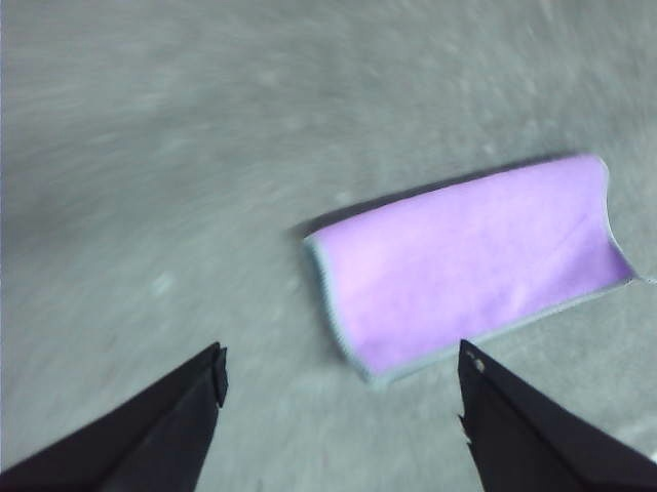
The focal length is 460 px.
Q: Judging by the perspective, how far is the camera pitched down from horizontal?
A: 70 degrees
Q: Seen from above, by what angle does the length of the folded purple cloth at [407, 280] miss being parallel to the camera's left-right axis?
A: 16 degrees
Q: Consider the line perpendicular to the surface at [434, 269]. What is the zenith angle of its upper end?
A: 7 degrees
